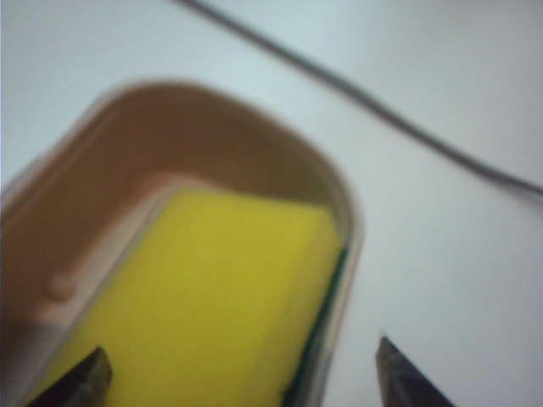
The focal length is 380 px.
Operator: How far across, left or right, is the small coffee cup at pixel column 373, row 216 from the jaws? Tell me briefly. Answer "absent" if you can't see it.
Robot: absent
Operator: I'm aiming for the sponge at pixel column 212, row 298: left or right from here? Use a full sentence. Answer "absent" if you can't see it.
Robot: With respect to the fingers, the sponge at pixel column 212, row 298 is located on the left.
